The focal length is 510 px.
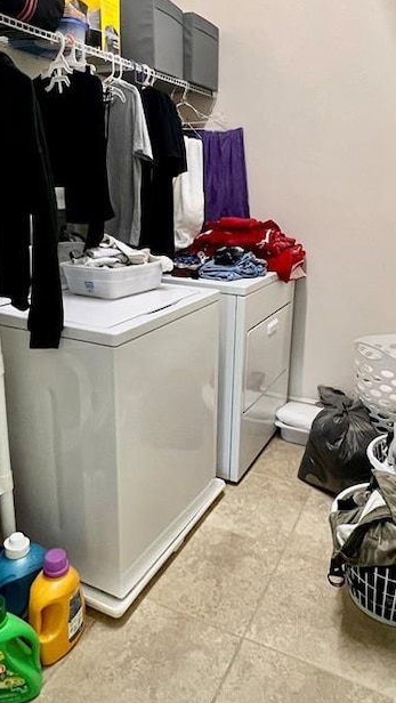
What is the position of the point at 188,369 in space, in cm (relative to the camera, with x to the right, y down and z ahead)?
(-3, 6, 183)

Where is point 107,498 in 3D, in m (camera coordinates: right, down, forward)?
(-0.27, 0.44, 1.58)

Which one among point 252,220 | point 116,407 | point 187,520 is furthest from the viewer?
point 252,220

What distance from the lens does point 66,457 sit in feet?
5.31

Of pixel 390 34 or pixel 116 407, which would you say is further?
pixel 390 34

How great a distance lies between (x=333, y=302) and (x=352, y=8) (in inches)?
55.8

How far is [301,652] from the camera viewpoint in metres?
1.56

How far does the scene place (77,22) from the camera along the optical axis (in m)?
1.80

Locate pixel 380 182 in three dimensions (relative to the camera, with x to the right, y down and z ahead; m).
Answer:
(0.90, -0.84, 2.48)

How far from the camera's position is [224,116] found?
2.74 m

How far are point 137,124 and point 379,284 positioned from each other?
56.1 inches

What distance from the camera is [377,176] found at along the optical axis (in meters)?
2.48

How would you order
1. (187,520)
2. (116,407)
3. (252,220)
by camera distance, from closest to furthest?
1. (116,407)
2. (187,520)
3. (252,220)

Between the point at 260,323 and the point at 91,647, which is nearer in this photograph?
the point at 91,647

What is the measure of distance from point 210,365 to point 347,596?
0.92 m

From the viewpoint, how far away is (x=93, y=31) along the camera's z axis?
1.94 meters

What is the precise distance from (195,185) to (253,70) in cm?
73

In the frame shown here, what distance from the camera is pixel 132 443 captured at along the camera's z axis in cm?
158

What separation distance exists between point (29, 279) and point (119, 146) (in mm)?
808

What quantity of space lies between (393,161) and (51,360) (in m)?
1.90

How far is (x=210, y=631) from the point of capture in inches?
64.1

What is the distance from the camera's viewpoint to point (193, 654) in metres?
1.55

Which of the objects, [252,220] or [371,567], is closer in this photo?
[371,567]
